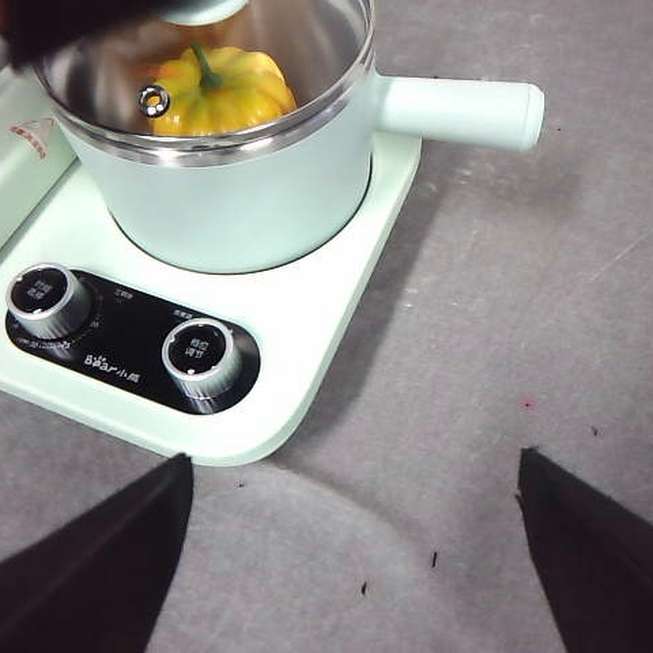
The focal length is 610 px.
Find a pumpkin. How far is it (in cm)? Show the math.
Pixel: (219, 91)
Opposite edges: (166, 92), (287, 86)
Apparent size = √((287 - 166)² + (92 - 86)²) = 121 px
Physical size ≈ 6.2 cm
Depth = focal length × physical size / apparent size = 610 × 6.2 / 121 = 31.3 cm
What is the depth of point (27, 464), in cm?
33.0
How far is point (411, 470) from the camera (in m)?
0.326
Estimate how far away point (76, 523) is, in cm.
9.3
